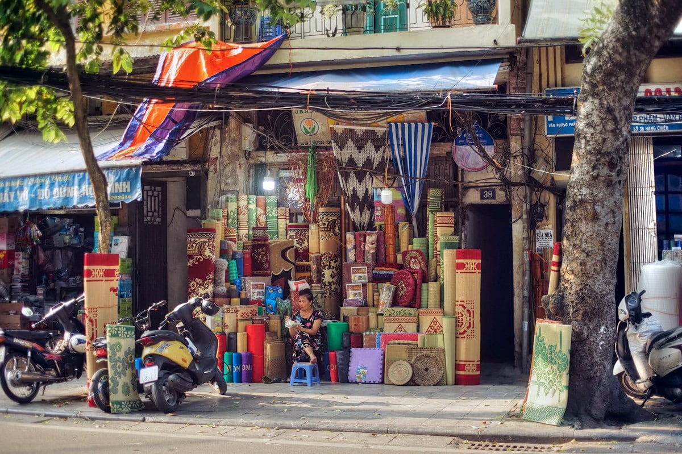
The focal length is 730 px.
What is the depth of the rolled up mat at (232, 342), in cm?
1054.7
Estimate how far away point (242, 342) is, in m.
10.430
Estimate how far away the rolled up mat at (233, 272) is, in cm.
1123.4
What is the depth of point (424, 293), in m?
10.227
